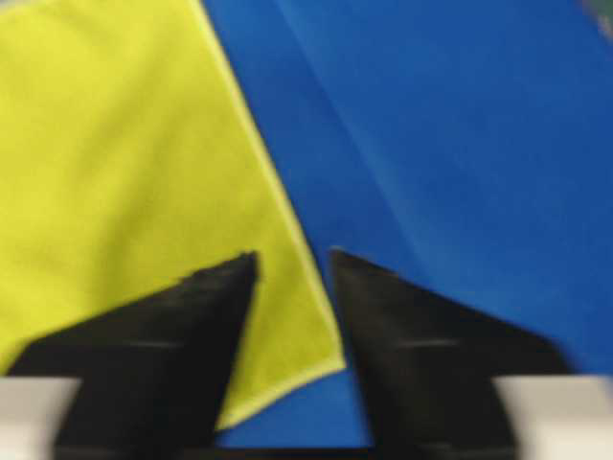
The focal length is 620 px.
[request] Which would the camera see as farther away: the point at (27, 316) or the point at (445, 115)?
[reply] the point at (445, 115)
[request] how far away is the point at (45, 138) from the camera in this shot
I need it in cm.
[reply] 32.7 cm
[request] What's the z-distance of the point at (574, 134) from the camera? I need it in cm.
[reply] 32.8 cm
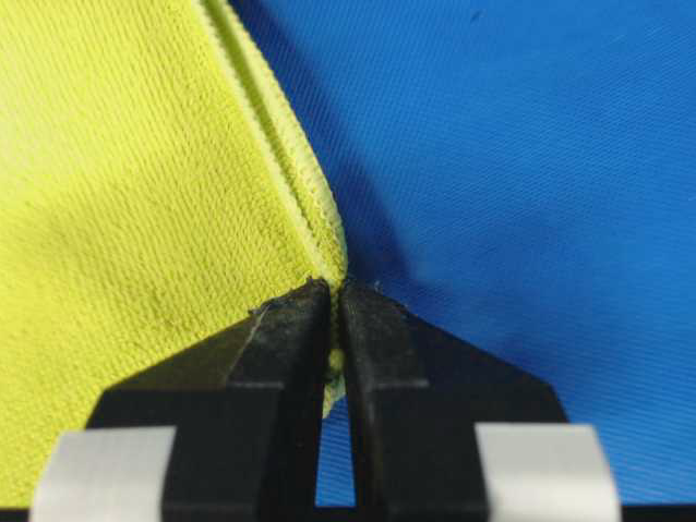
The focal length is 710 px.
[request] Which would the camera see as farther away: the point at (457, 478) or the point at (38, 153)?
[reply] the point at (38, 153)
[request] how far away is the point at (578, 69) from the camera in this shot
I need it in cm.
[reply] 17.4 cm
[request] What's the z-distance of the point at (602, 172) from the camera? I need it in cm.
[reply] 17.2 cm
